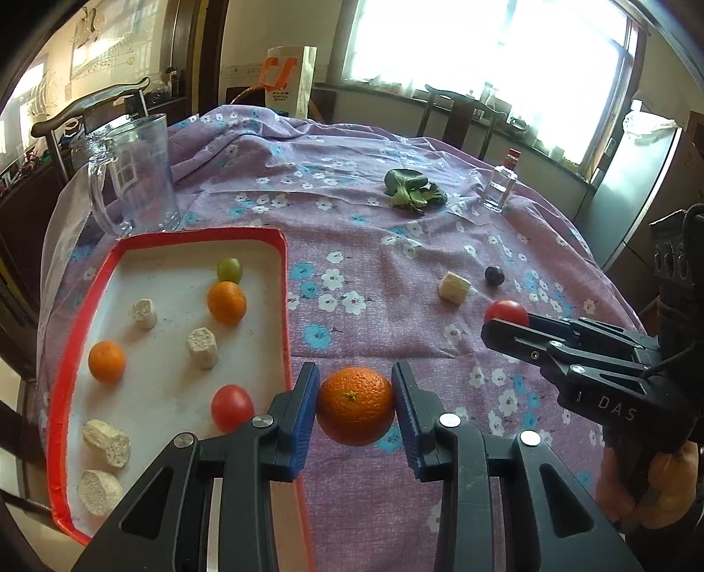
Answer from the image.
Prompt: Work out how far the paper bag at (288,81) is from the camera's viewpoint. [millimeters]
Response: 574 mm

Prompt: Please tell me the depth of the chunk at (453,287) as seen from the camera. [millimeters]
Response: 269 mm

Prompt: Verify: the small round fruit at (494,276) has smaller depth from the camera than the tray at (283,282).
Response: no

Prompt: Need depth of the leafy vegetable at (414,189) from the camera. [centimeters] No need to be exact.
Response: 42 cm

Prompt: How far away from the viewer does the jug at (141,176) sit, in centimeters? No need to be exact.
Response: 21 cm

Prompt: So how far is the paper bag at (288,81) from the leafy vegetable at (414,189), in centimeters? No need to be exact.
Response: 56 cm

